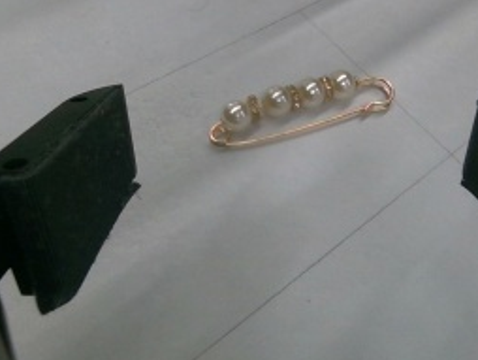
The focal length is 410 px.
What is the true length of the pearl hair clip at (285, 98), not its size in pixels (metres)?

0.078 metres

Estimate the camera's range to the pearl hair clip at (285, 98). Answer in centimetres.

15.3 centimetres

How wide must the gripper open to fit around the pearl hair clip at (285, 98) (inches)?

0.7 inches

